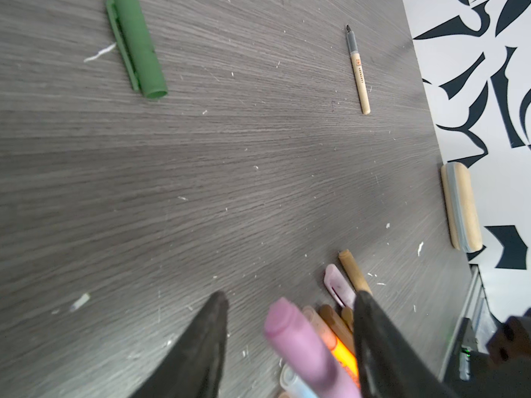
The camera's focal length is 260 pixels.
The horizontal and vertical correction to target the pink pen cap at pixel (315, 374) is 0.3in right and 0.1in down.
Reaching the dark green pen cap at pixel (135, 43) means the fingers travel 3.3in left, 3.1in up and 3.6in forward.
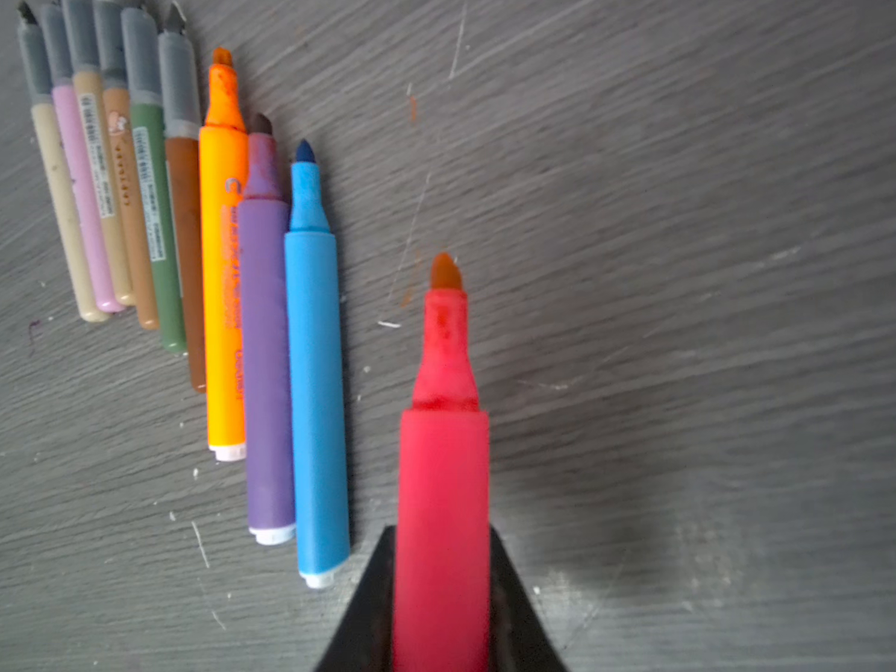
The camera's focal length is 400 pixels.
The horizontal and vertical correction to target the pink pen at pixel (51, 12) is 5.7in left and 4.5in up.
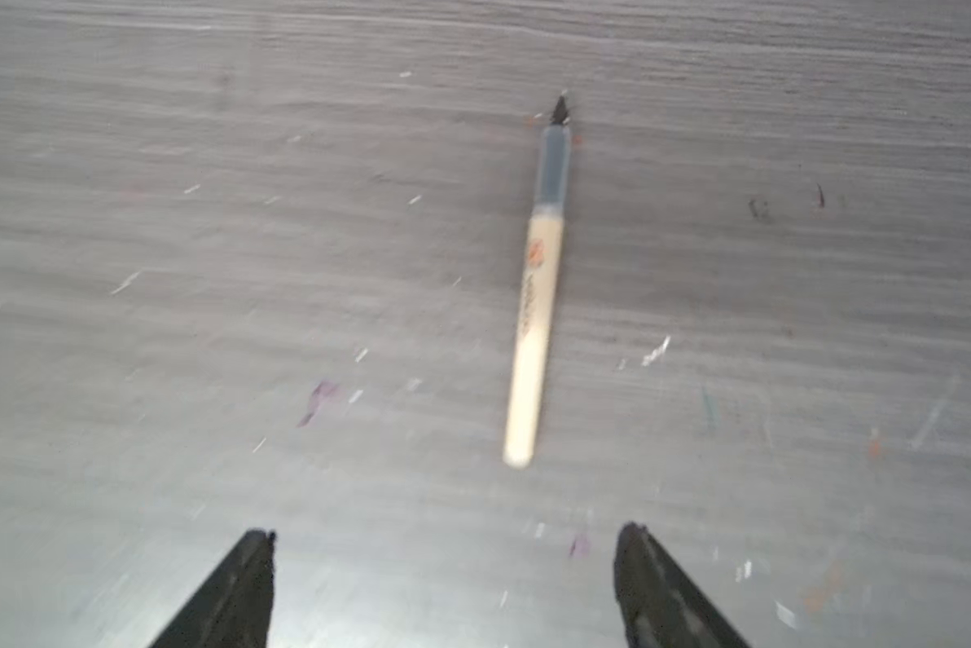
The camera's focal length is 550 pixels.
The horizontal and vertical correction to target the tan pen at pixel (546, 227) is 1.4in right and 0.2in up.
